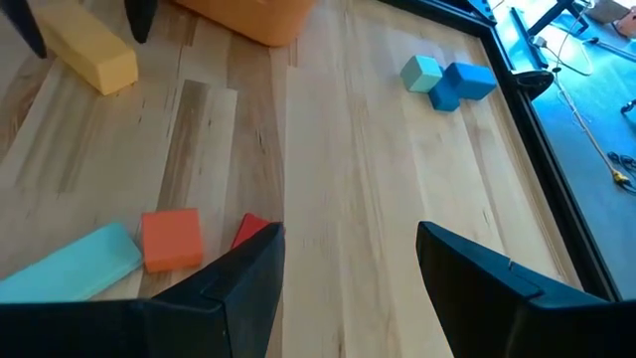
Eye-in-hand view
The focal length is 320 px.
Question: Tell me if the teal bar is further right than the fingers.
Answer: no

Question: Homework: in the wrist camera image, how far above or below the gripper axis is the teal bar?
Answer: down 4.8 cm

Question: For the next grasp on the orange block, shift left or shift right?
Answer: left

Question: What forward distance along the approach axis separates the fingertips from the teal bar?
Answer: about 4.7 cm

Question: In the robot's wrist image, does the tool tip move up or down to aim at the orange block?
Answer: down

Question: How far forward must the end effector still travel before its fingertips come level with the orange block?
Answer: about 6.3 cm

